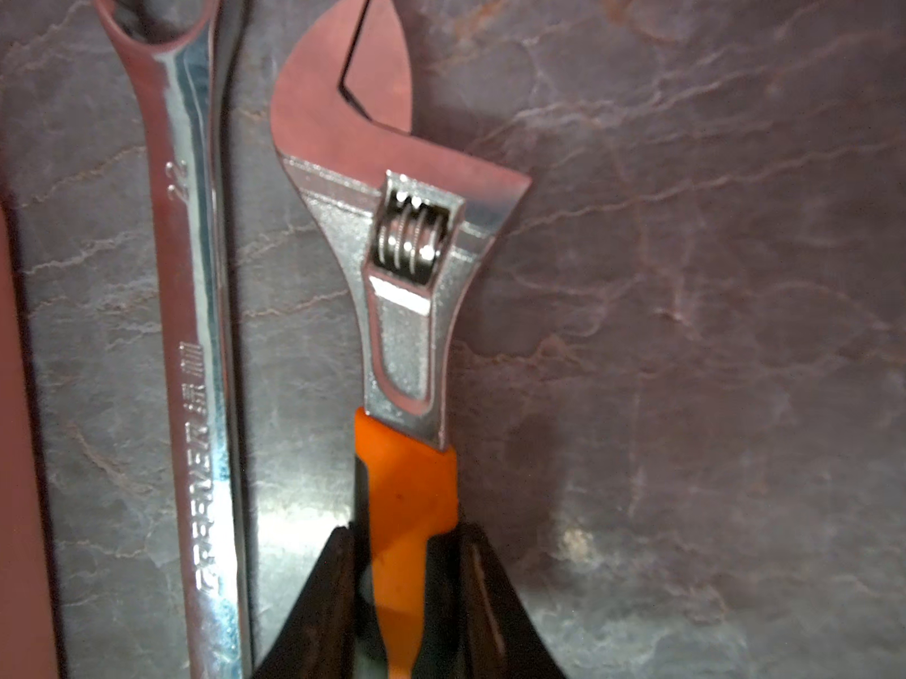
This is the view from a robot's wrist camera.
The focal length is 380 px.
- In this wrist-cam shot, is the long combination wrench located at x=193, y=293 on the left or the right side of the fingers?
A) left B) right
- A
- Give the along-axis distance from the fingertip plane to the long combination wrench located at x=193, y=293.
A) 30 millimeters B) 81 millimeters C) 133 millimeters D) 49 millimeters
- A
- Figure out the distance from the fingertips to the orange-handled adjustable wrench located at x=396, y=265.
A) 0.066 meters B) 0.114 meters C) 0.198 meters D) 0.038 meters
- A
